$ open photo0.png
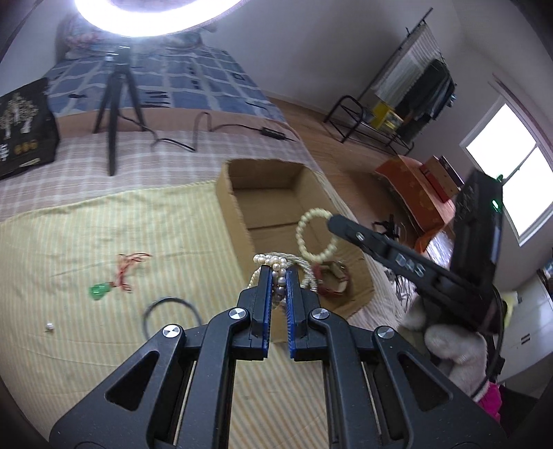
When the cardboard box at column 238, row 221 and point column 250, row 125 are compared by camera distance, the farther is point column 250, row 125.
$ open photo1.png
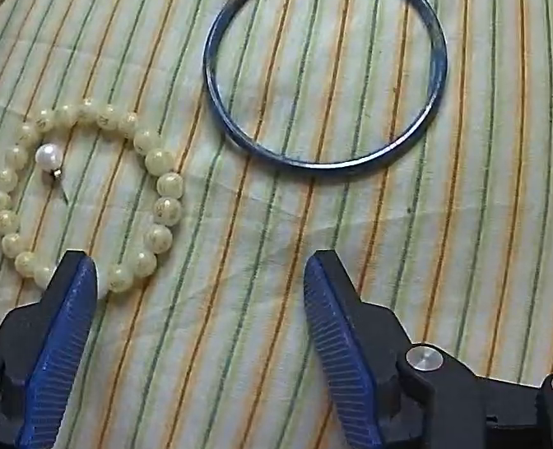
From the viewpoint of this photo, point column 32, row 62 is 14.7 cm away.
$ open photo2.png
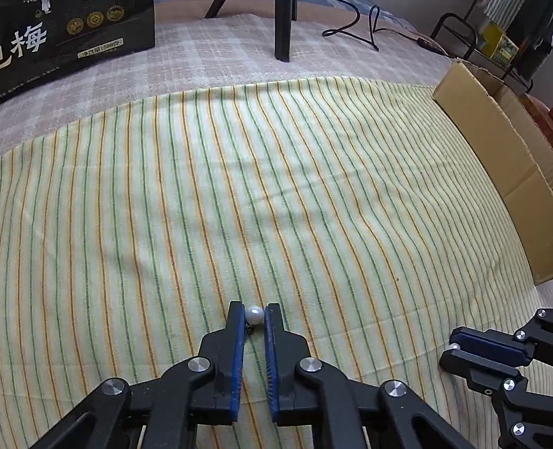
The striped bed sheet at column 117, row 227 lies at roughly 12.4 cm from the camera.
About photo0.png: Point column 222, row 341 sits 6.2 cm from the camera.
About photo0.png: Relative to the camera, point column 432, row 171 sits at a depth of 145.8 cm.
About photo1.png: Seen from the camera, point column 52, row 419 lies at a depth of 7.9 cm.
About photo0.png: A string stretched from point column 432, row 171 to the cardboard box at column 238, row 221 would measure 188.9 cm.
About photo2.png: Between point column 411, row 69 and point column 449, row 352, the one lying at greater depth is point column 411, row 69.
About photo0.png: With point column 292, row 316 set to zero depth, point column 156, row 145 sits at 25.1 cm.
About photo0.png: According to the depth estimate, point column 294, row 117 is 157.8 cm from the camera.
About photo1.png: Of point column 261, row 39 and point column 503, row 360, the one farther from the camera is point column 261, row 39.
